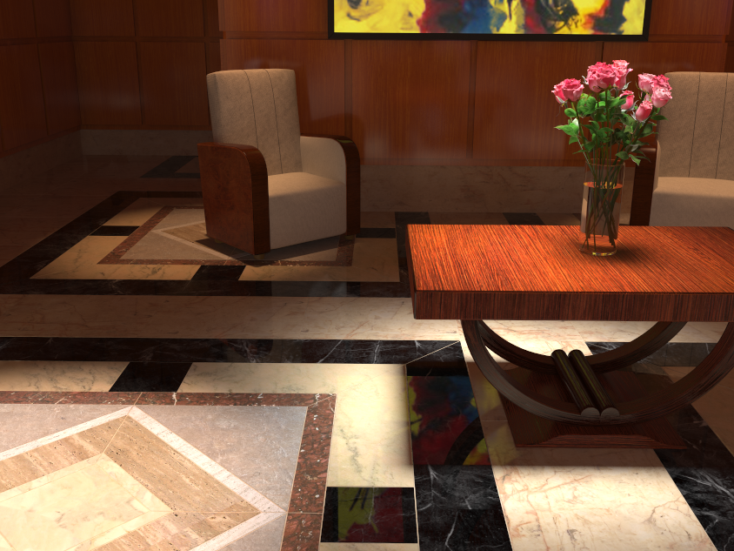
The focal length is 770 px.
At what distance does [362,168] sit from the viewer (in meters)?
5.13

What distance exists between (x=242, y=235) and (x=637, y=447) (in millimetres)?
2445

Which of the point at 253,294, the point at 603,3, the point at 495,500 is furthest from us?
the point at 603,3

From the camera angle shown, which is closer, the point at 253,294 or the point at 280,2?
the point at 253,294

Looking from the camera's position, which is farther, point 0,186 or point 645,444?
point 0,186

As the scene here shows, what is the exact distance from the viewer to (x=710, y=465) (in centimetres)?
226

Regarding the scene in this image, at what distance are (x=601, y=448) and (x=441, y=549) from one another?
2.31 ft

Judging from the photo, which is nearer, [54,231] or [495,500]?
[495,500]

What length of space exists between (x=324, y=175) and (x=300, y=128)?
2.18ft

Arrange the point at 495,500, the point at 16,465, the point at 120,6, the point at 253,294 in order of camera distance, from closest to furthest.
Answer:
the point at 495,500
the point at 16,465
the point at 253,294
the point at 120,6

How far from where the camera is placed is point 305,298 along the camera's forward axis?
3.59m

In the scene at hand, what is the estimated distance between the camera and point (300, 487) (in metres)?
2.15

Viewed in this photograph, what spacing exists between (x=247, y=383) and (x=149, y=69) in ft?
16.7

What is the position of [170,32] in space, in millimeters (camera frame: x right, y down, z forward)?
(-1784, -2198, 6932)

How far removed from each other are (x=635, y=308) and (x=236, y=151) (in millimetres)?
2483

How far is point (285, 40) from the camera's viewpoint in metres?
4.84

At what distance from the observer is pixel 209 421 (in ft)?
8.19

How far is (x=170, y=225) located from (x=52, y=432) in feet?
8.41

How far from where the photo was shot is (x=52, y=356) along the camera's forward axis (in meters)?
2.97

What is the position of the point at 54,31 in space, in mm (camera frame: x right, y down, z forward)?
(-2679, -2087, 6569)

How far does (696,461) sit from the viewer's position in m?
2.28

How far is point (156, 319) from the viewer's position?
3.34 meters

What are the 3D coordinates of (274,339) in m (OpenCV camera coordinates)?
(-0.37, 0.26, 3.13)
